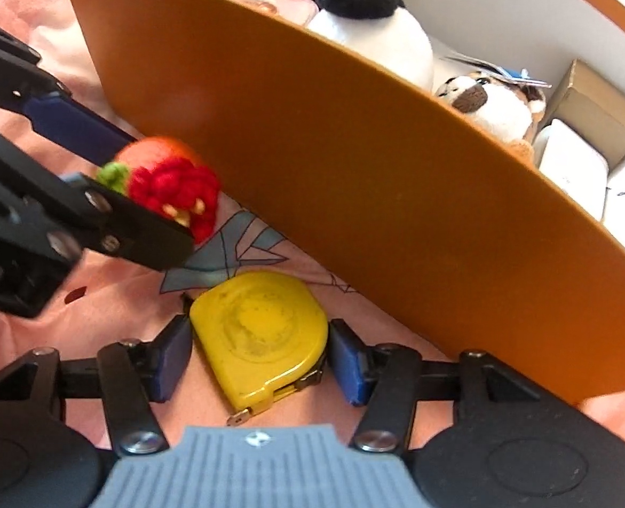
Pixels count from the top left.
[INFO] range to the yellow tape measure seen at column 262, row 336: 5.1 inches
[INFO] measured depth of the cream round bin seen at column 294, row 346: no cream round bin in this image
[INFO] the spot at pixel column 137, row 248 depth value: 4.5 inches
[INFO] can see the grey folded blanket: no
[INFO] the spot at pixel column 269, row 183 distance to camera: 6.1 inches
